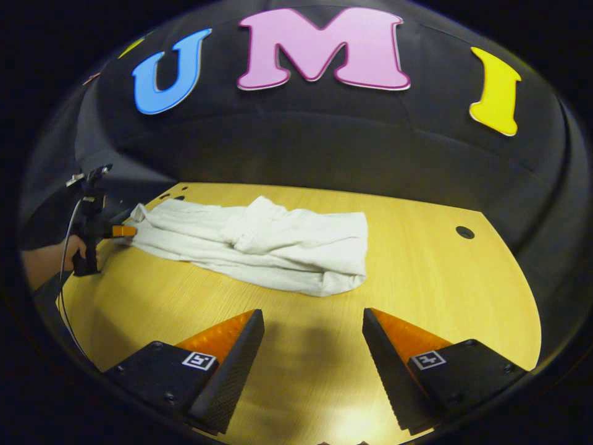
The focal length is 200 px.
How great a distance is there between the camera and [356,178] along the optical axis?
498 millimetres

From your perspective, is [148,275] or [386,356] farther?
[148,275]

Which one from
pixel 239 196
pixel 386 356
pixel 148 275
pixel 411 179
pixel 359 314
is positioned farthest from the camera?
pixel 239 196

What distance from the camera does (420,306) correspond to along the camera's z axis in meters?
0.231

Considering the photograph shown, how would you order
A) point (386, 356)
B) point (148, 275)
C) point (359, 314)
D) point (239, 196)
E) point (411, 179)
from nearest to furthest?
1. point (386, 356)
2. point (359, 314)
3. point (148, 275)
4. point (411, 179)
5. point (239, 196)

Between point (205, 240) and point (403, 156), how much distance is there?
0.492 meters

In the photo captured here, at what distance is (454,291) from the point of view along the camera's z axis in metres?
0.238

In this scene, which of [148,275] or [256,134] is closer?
[148,275]

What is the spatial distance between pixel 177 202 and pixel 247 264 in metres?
0.387

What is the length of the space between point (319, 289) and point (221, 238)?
209mm

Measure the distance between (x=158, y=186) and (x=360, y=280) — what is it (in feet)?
2.846

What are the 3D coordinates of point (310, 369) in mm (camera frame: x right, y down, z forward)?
(12, 197, 172)

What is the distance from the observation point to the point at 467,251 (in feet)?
1.026

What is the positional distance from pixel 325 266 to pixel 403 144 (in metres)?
0.353

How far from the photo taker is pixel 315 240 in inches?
12.01

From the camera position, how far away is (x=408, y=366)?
2.26 inches

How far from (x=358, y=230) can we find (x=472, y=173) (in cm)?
38.7

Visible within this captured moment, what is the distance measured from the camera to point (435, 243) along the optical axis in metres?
0.348

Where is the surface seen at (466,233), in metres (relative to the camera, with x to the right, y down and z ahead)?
(0.422, 0.029, 0.361)

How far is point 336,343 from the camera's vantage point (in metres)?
0.202

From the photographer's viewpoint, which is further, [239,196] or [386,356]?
[239,196]

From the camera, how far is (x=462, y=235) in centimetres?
35.9

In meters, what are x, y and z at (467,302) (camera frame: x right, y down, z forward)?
(0.284, 0.152, 0.211)
